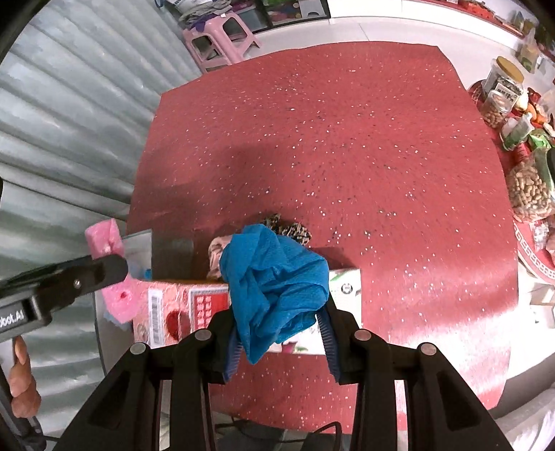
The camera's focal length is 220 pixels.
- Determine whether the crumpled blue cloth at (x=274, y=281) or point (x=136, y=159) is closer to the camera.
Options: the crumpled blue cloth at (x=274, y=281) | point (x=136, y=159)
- the crumpled blue cloth at (x=274, y=281)
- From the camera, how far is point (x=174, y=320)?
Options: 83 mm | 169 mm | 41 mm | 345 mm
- 169 mm
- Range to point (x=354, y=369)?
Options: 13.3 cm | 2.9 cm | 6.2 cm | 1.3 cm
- 6.2 cm
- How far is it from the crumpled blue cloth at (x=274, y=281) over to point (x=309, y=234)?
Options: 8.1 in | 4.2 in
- 8.1 in
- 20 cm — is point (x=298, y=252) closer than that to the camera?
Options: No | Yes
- Yes
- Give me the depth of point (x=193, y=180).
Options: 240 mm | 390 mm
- 390 mm
